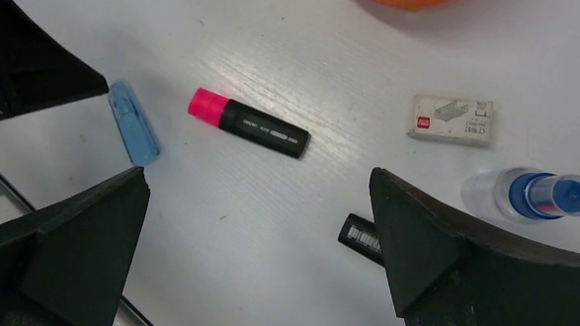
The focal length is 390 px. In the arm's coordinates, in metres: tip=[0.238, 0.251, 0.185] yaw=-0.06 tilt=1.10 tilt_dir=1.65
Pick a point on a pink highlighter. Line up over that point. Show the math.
Pink highlighter: pixel (227, 115)
Going straight down, the gripper lands at: (325, 194)
Error right in the image ≈ -0.076 m
Error up in the image ≈ 0.065 m
Image right, in the arm's axes = (cos(yaw), sin(yaw)) = (cos(-0.06), sin(-0.06)) = (0.998, -0.060)
Image up, in the arm's axes = (-sin(yaw), cos(yaw)) = (0.060, 0.998)
Move = error right × image right + error up × image up = -0.076 × (0.998, -0.060) + 0.065 × (0.060, 0.998) = (-0.072, 0.069) m
New position = tip + move = (0.238, 0.251) + (-0.072, 0.069) = (0.166, 0.320) m
Length of the move = √((-0.072)² + 0.069²) = 0.100 m
Lined up to begin with (within 0.02 m)? 0.100 ≥ 0.02, so no
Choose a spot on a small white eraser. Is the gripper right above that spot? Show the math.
Small white eraser: pixel (445, 120)
Going straight down, the gripper lands at: (325, 194)
Error right in the image ≈ 0.090 m
Error up in the image ≈ 0.050 m
Image right, in the arm's axes = (cos(yaw), sin(yaw)) = (cos(-0.06), sin(-0.06)) = (0.998, -0.060)
Image up, in the arm's axes = (-sin(yaw), cos(yaw)) = (0.060, 0.998)
Move = error right × image right + error up × image up = 0.090 × (0.998, -0.060) + 0.050 × (0.060, 0.998) = (0.093, 0.044) m
New position = tip + move = (0.238, 0.251) + (0.093, 0.044) = (0.331, 0.295) m
Length of the move = √(0.093² + 0.044²) = 0.103 m
Lined up (within 0.02 m)? 0.103 ≥ 0.02, so no
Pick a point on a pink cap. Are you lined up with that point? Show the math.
Pink cap: pixel (207, 105)
Going straight down, the gripper lands at: (325, 194)
Error right in the image ≈ -0.094 m
Error up in the image ≈ 0.075 m
Image right, in the arm's axes = (cos(yaw), sin(yaw)) = (cos(-0.06), sin(-0.06)) = (0.998, -0.060)
Image up, in the arm's axes = (-sin(yaw), cos(yaw)) = (0.060, 0.998)
Move = error right × image right + error up × image up = -0.094 × (0.998, -0.060) + 0.075 × (0.060, 0.998) = (-0.089, 0.080) m
New position = tip + move = (0.238, 0.251) + (-0.089, 0.080) = (0.149, 0.331) m
Length of the move = √((-0.089)² + 0.080²) = 0.120 m
Lined up (within 0.02 m)? 0.120 ≥ 0.02, so no
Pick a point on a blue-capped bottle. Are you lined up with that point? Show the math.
Blue-capped bottle: pixel (528, 195)
Going straight down, the gripper lands at: (325, 194)
Error right in the image ≈ 0.110 m
Error up in the image ≈ -0.006 m
Image right, in the arm's axes = (cos(yaw), sin(yaw)) = (cos(-0.06), sin(-0.06)) = (0.998, -0.060)
Image up, in the arm's axes = (-sin(yaw), cos(yaw)) = (0.060, 0.998)
Move = error right × image right + error up × image up = 0.110 × (0.998, -0.060) + (-0.006) × (0.060, 0.998) = (0.109, -0.013) m
New position = tip + move = (0.238, 0.251) + (0.109, -0.013) = (0.347, 0.238) m
Length of the move = √(0.109² + (-0.013)²) = 0.110 m
Lined up (within 0.02 m)? 0.110 ≥ 0.02, so no
